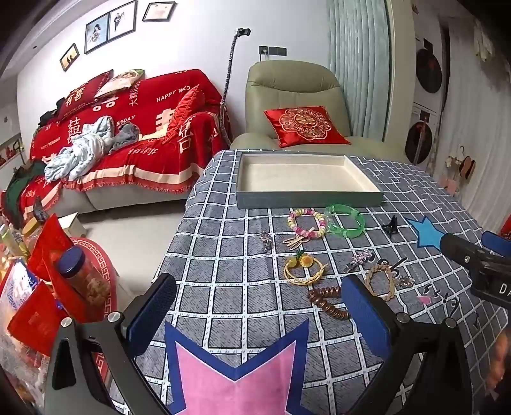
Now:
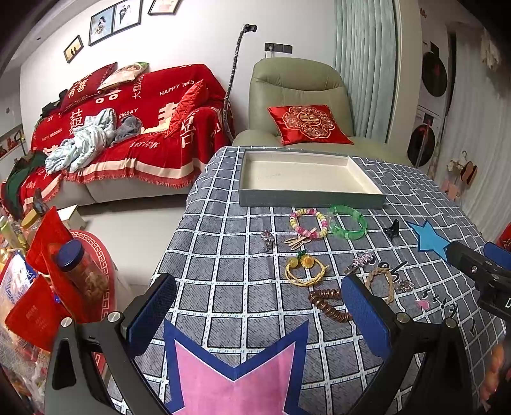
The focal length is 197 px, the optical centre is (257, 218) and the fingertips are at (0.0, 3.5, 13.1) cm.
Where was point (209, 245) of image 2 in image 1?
[208, 247]
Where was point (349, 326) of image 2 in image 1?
[349, 324]
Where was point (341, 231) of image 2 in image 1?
[339, 229]
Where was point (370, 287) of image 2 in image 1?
[370, 284]
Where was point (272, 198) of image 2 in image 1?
[270, 199]
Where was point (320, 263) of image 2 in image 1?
[319, 262]
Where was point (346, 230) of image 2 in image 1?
[344, 229]
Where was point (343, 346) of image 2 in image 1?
[344, 344]
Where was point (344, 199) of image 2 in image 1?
[342, 198]
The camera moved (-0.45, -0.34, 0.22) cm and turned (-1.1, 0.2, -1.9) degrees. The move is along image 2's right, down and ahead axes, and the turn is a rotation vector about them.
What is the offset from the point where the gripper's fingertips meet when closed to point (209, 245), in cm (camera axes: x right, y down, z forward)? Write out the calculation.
Match in image 1: (208, 247)
Lens distortion: small
With the camera's turn undone = (208, 247) rotated by (1.1, -0.2, 1.9) degrees = (207, 242)
Parallax in y = 242 - 245 = -3 px, too small to triangulate
Depth by eye ≈ 27.5 cm
Right of the camera ≈ -6.9 cm
Down from the camera ≈ 3.9 cm
From the fingertips = (right, down, depth) - fingertips = (-6.9, 3.9, 27.5) - (0.0, 3.5, 13.1) = (-6.9, 0.4, 14.4) cm
If I closed now, would that point be between the fingertips? no
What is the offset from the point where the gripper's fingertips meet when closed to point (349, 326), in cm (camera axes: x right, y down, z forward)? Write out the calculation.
Match in image 1: (349, 324)
Lens distortion: too large to triangulate
Depth by eye ≈ 17.4 cm
Right of the camera ≈ 9.9 cm
Down from the camera ≈ 11.7 cm
From the fingertips = (right, down, depth) - fingertips = (9.9, 11.7, 17.4) - (0.0, 3.5, 13.1) = (9.9, 8.2, 4.3) cm
If I closed now, would that point be between the fingertips? no
